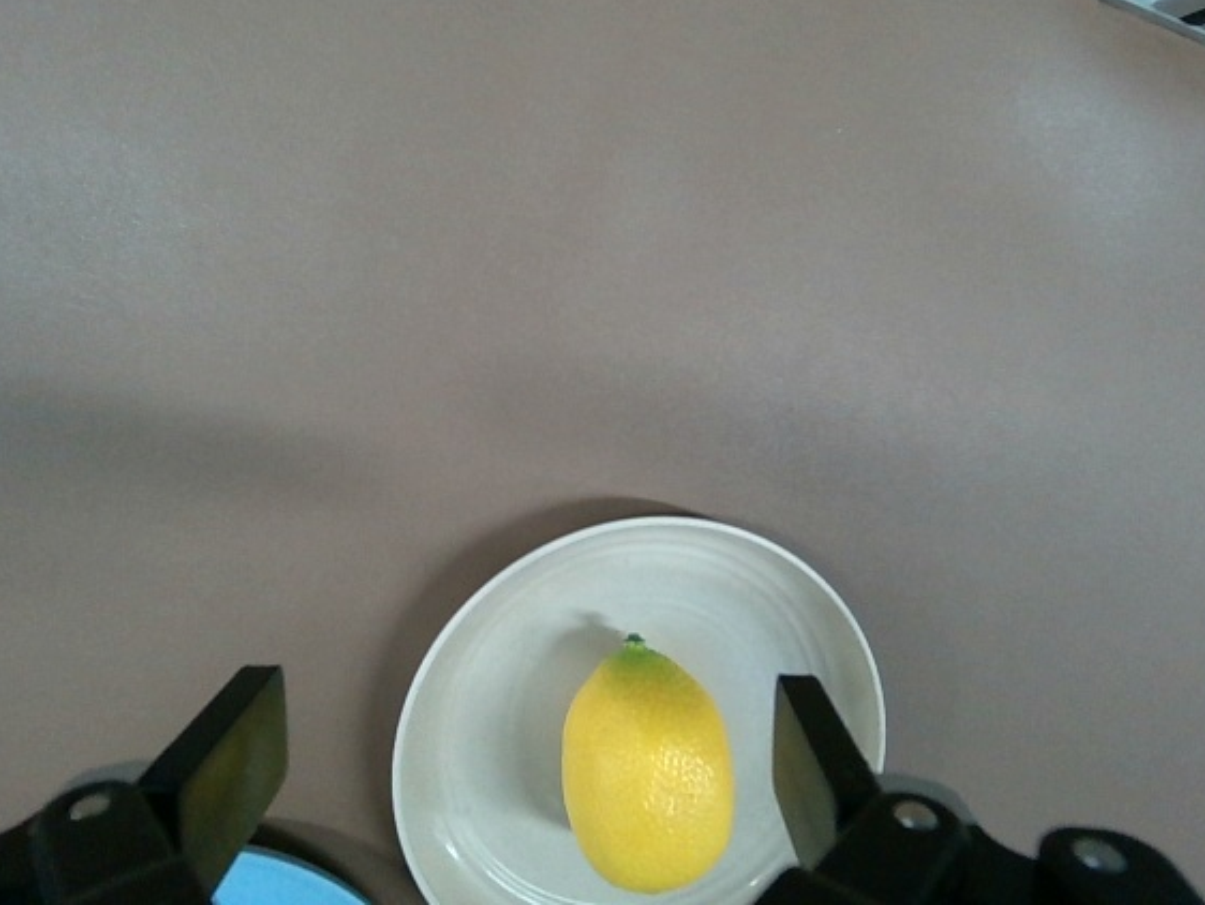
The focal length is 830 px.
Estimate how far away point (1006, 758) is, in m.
0.38
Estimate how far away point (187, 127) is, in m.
0.29
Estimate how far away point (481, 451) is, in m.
0.32
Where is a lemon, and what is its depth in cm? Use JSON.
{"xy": [646, 768], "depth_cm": 27.8}
